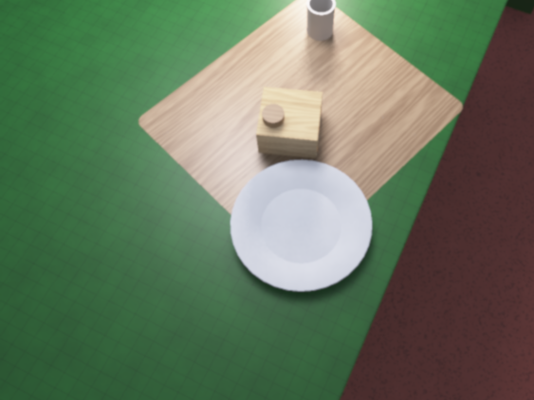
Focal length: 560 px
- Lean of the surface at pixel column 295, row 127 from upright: 90 degrees
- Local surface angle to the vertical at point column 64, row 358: 90 degrees
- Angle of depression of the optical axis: 65 degrees
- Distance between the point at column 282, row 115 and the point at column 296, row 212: 17.8cm
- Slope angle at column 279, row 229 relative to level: 0 degrees
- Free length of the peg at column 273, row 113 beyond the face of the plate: 1.8cm
